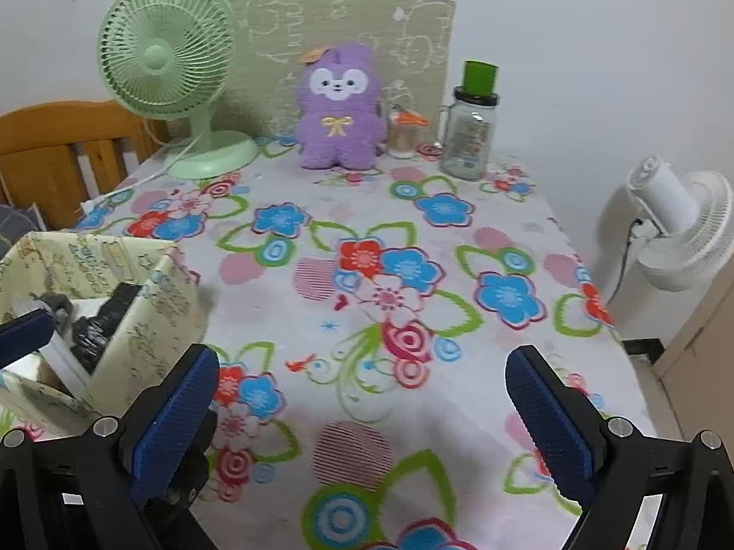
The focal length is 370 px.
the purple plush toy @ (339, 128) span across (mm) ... 123
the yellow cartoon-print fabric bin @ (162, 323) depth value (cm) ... 23.2
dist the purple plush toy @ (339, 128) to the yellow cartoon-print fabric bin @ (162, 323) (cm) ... 40.3
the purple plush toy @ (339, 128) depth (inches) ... 21.3
